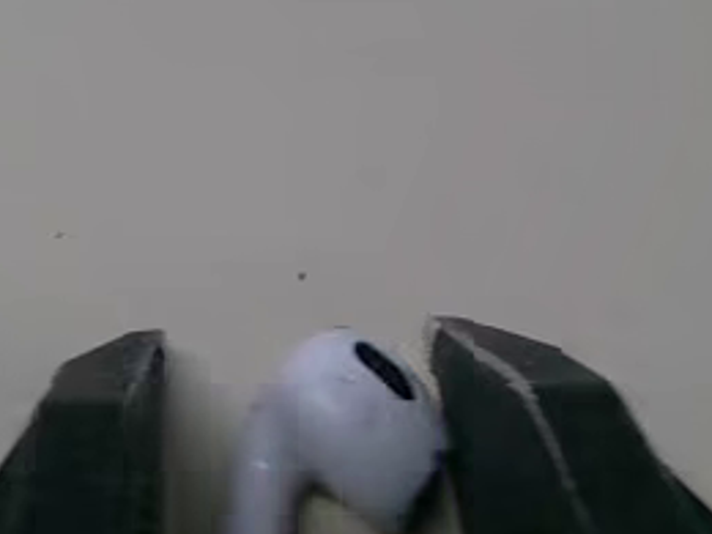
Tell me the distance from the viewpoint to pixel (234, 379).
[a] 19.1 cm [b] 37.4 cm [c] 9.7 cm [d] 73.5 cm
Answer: [c]
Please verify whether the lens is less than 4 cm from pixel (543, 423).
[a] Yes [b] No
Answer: [b]
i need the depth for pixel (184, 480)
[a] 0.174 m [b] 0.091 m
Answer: [b]
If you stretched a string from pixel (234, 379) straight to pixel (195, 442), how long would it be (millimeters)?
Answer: 7 mm
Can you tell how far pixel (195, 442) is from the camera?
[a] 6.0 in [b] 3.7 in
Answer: [b]
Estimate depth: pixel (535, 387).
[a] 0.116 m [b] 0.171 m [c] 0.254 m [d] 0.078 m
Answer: [d]
